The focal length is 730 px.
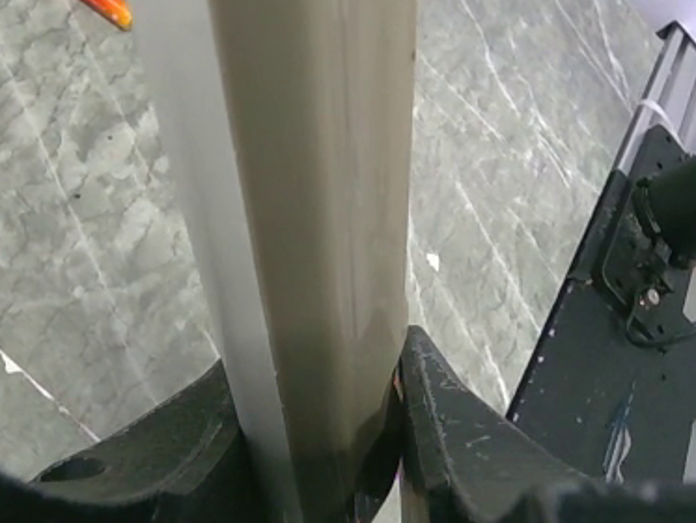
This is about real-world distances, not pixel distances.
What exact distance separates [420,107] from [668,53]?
1.187ft

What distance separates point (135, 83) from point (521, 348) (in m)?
0.224

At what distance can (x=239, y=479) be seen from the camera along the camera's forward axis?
9.0 centimetres

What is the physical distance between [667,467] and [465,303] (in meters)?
0.154

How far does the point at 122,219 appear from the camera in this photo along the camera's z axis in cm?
27.4

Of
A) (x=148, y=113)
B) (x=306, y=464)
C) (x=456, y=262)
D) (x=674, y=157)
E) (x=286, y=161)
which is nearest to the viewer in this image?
(x=286, y=161)

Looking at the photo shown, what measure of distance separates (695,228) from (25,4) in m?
0.391

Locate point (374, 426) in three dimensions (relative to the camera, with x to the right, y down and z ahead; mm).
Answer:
(4, 23, 102)

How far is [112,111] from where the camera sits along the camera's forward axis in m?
0.290

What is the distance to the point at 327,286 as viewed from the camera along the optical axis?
66 mm

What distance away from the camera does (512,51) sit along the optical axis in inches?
19.18

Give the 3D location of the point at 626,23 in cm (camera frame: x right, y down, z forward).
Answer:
(24.2, -20.7, 62.1)

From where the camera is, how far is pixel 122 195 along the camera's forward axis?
0.278m

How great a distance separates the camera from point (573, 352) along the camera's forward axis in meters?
0.393

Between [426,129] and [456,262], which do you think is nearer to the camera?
[456,262]

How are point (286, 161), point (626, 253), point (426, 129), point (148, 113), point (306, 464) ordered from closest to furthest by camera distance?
point (286, 161)
point (306, 464)
point (148, 113)
point (426, 129)
point (626, 253)

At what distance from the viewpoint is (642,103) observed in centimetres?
57.1

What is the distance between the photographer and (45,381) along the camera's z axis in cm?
23.6

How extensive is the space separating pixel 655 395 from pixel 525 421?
11.5 cm

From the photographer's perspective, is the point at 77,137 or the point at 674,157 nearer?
the point at 77,137

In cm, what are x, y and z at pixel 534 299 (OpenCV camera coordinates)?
(10.2, 2.1, 39.5)
